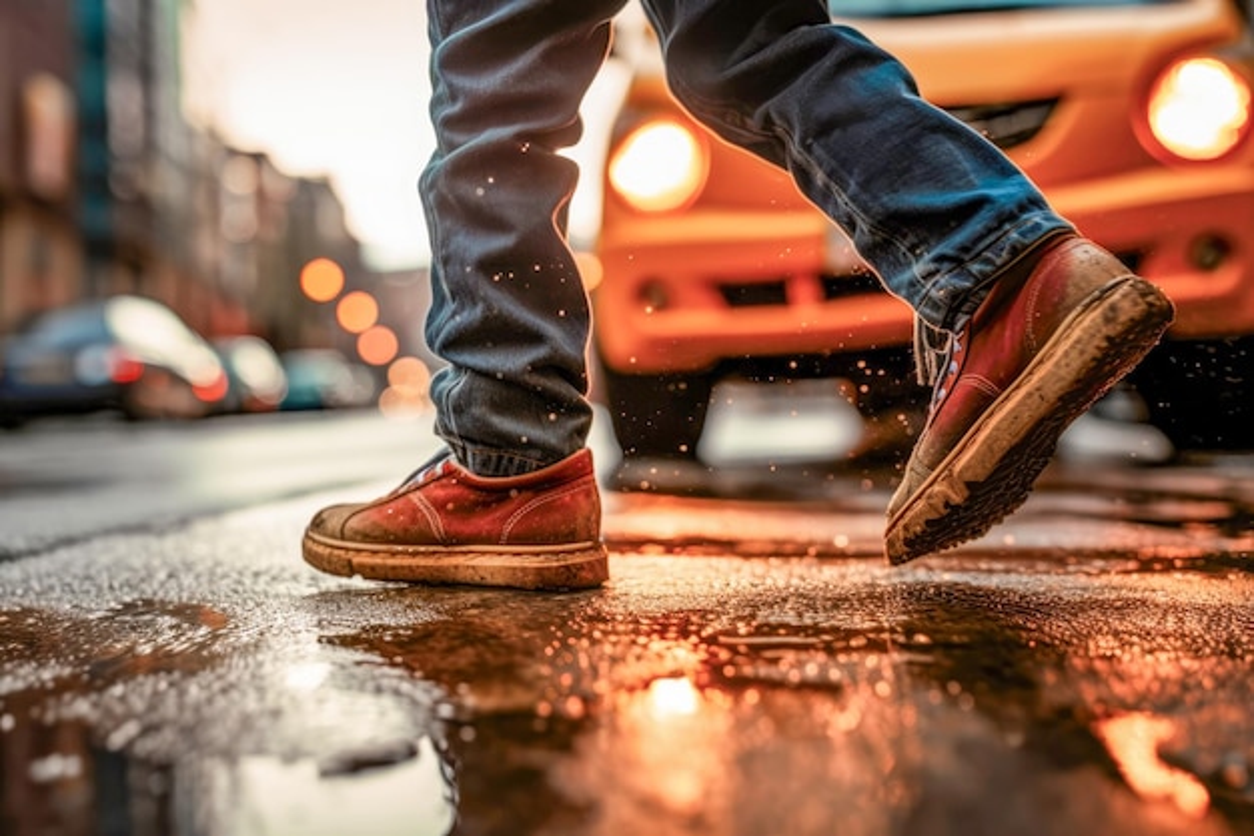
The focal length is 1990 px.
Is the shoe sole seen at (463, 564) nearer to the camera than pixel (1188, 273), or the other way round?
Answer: shoe sole seen at (463, 564)
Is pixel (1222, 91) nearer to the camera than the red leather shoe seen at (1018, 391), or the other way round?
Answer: red leather shoe seen at (1018, 391)
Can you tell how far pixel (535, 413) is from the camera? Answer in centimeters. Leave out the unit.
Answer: 167.4
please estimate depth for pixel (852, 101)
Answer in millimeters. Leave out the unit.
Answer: 1606
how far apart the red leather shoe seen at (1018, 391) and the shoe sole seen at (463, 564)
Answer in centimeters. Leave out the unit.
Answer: 48.3
